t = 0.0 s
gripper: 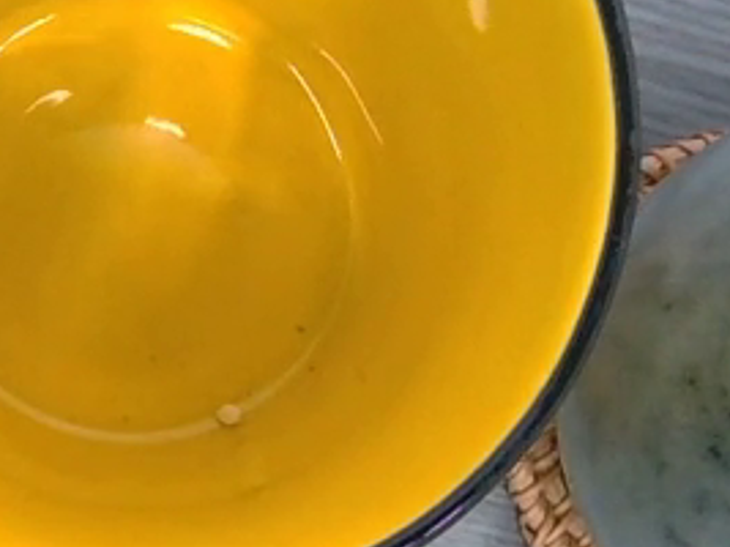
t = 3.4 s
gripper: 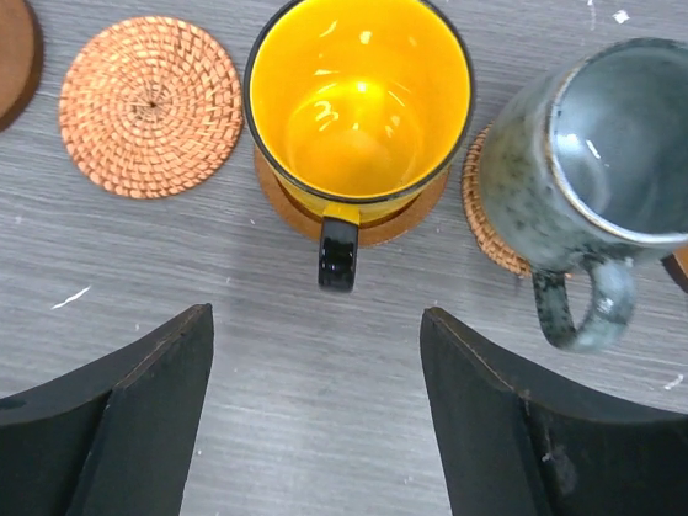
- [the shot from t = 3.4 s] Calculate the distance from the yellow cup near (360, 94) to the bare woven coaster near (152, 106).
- Around 11.9 cm, point to point.
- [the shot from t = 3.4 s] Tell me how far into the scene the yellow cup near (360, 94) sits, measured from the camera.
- 25.8 cm or so.
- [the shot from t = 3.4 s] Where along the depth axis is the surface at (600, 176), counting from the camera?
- Around 27.1 cm.
